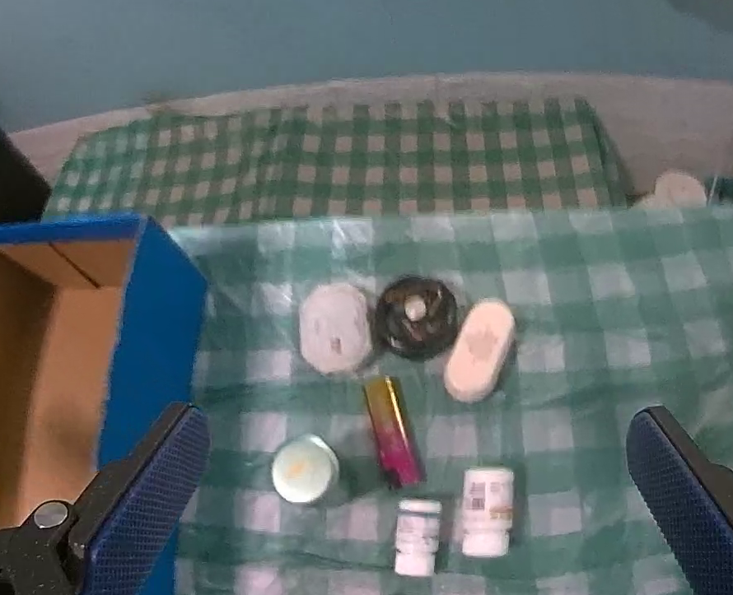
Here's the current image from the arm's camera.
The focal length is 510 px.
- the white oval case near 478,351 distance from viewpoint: 334mm
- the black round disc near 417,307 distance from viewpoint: 354mm
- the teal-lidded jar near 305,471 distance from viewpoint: 284mm
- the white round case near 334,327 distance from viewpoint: 365mm
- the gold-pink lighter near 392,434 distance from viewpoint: 337mm
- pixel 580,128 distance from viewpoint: 816mm
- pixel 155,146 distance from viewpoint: 985mm
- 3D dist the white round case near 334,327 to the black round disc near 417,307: 61mm
